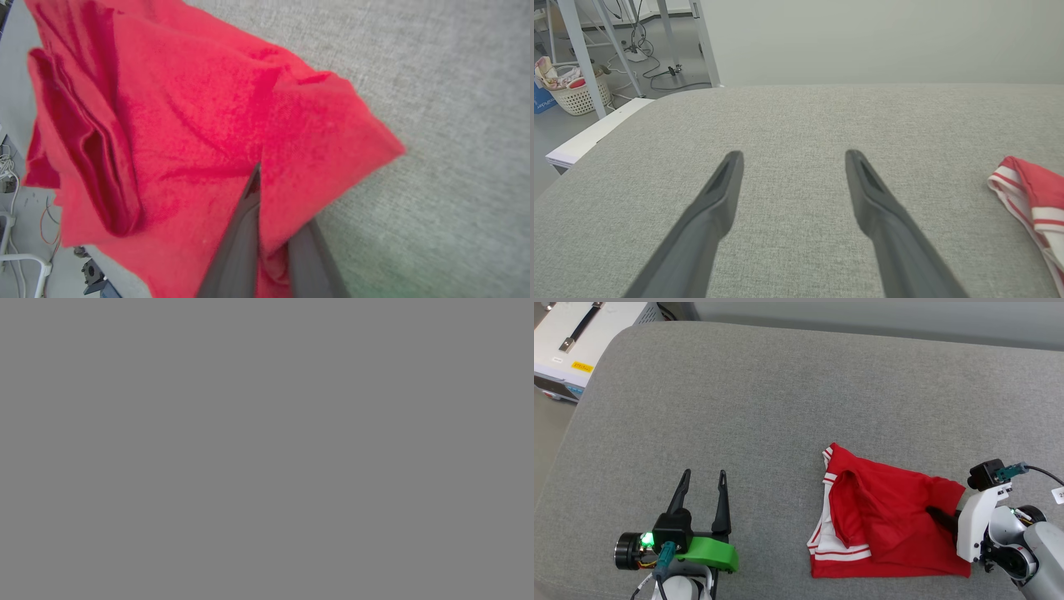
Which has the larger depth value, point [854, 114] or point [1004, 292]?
Point [854, 114]
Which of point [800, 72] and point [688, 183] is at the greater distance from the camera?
Point [800, 72]
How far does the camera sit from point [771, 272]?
183 millimetres
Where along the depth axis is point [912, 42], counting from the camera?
573 millimetres
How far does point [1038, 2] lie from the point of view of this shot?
489 millimetres
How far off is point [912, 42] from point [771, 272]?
575 millimetres
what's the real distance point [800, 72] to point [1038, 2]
498 millimetres
